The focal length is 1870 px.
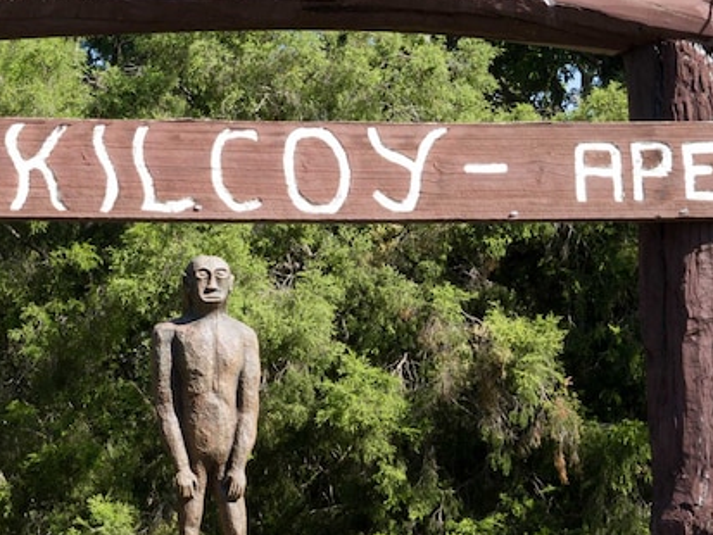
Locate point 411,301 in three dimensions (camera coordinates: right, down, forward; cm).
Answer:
(53, 33, 1822)

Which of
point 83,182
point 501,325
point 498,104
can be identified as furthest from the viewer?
point 498,104

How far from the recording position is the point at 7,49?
19450mm

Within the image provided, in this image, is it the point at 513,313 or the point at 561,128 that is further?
the point at 513,313

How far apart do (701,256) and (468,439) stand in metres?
12.8

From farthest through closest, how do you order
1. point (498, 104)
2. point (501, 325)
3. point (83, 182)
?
point (498, 104) > point (501, 325) > point (83, 182)

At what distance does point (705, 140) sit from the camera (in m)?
6.26

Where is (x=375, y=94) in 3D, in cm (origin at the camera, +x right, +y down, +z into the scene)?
(19, -173, 1872)

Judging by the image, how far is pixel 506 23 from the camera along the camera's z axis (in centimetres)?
641

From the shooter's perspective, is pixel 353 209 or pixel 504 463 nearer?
pixel 353 209

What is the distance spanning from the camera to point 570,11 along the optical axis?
6.35 m

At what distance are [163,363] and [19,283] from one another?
1185cm

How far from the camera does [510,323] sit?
711 inches

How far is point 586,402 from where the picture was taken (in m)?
19.8

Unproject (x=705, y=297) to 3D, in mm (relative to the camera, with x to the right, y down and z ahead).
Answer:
(1164, 101, 6354)

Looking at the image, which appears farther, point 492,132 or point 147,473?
point 147,473

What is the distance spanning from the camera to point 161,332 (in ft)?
27.0

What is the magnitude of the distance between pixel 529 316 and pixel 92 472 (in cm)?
513

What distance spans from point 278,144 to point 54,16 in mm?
863

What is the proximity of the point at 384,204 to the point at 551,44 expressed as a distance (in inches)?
40.5

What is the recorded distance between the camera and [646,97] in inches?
258

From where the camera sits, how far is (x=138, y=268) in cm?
1779

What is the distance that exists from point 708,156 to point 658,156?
173 mm
